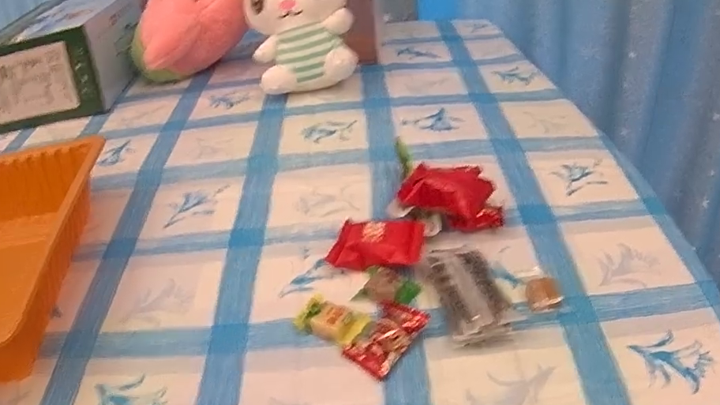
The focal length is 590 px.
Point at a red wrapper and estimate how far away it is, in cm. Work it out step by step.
Location: (365, 244)
Endpoints: (332, 246), (421, 244)
Span in pixels = √((421 - 332)² + (246 - 244)²) = 89 px
Real span ≈ 6.5 cm
Depth = focal length × real span / span in pixels = 590 × 6.5 / 89 = 43.1 cm
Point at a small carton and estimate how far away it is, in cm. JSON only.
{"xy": [61, 62], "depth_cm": 65.1}
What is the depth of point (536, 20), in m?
0.860
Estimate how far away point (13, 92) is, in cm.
66.8
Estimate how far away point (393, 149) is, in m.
0.566
